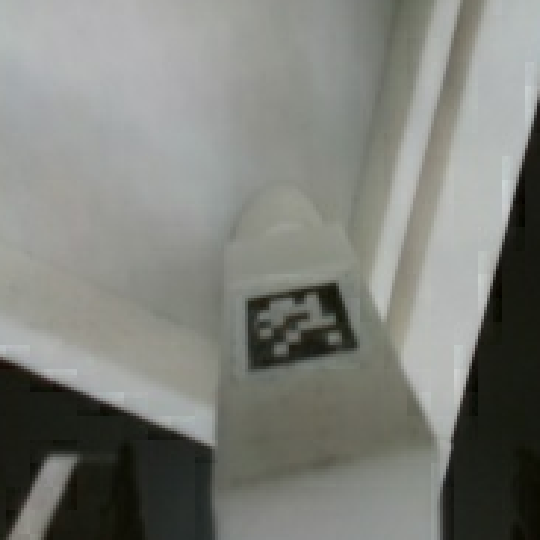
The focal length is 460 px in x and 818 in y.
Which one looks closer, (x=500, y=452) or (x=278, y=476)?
(x=278, y=476)

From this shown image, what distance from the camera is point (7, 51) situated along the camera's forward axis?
134 millimetres

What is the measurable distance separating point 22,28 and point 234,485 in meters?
0.11

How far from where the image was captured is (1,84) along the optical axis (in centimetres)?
13.5

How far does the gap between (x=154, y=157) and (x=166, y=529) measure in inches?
2.96

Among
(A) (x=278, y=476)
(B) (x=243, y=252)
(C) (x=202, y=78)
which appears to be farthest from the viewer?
(C) (x=202, y=78)

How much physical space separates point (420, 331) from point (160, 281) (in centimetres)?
8.0

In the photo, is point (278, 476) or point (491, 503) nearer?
point (278, 476)

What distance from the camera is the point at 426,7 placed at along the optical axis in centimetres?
11.5

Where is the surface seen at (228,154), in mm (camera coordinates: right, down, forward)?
(-13, -20, 143)

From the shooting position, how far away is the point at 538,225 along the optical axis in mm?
156

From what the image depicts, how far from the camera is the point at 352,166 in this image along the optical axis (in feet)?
0.48

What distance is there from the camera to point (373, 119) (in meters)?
0.14

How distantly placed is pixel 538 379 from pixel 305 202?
0.10 m

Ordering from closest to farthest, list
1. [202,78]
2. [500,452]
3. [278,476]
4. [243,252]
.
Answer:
[278,476] → [243,252] → [202,78] → [500,452]

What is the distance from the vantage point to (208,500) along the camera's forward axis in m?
0.17

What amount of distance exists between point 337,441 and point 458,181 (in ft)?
0.25

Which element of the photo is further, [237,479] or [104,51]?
[104,51]

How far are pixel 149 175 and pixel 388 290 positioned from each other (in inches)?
2.89

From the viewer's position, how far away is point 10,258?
0.14 meters

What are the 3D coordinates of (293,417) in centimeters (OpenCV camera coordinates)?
(0.4, 1.2, 7.0)

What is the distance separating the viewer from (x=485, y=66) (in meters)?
0.12

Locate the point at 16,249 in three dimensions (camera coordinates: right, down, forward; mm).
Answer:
(-76, -4, 144)
